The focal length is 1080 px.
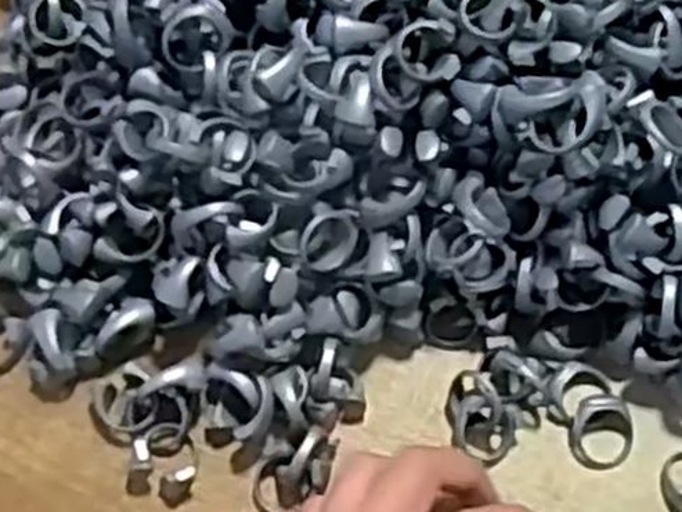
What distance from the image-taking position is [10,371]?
1.306ft

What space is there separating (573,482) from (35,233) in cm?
21.1

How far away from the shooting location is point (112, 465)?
1.259 feet

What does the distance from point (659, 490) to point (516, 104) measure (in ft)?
0.48

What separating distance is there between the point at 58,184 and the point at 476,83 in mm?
155

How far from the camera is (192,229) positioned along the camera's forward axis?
1.231ft

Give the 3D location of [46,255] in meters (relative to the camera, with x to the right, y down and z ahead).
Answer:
(-0.105, 0.000, 0.393)

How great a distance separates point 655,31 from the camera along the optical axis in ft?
1.23

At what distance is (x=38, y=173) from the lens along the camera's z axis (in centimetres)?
39.2

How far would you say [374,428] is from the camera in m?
0.39

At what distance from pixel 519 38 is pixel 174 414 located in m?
0.18

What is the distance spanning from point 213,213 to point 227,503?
0.10m

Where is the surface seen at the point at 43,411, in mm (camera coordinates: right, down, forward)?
(-106, 56, 392)

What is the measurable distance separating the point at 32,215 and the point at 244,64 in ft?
0.31

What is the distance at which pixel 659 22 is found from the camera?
37.4 centimetres

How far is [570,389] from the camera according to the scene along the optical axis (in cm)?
38.6

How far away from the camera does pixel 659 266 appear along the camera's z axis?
1.182ft

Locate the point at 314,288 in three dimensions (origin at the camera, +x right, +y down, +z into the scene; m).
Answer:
(-0.009, 0.012, 0.390)
